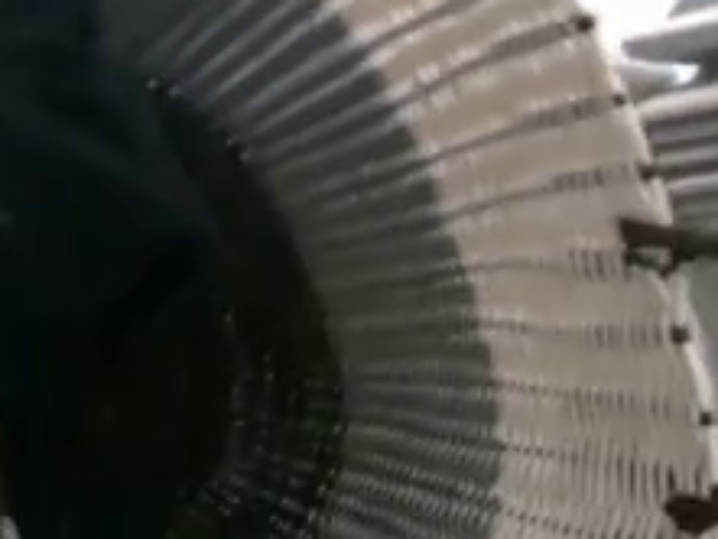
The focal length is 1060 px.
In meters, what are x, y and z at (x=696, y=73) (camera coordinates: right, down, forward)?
(0.328, -0.192, 1.040)

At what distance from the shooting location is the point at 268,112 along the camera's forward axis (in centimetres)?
64.1

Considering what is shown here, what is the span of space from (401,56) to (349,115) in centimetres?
6.0

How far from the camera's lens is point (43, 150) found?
28.5 cm

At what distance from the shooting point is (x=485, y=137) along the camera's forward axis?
55.1 centimetres

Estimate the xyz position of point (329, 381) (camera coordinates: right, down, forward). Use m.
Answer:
(-0.021, 0.075, 0.720)

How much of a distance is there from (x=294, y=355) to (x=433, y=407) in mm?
121

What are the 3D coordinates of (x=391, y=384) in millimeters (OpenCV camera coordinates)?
(20, 73, 678)

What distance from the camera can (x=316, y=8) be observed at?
1.854 feet

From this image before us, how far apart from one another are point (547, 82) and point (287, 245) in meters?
0.250

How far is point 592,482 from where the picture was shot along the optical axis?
0.574 m

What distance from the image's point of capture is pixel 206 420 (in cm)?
76.3

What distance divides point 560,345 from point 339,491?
220 mm

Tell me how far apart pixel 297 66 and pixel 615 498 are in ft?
0.962

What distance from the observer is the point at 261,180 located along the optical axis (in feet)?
2.248

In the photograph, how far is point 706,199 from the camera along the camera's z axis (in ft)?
3.529

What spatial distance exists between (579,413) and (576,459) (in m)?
0.026

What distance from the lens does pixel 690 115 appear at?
102.8cm
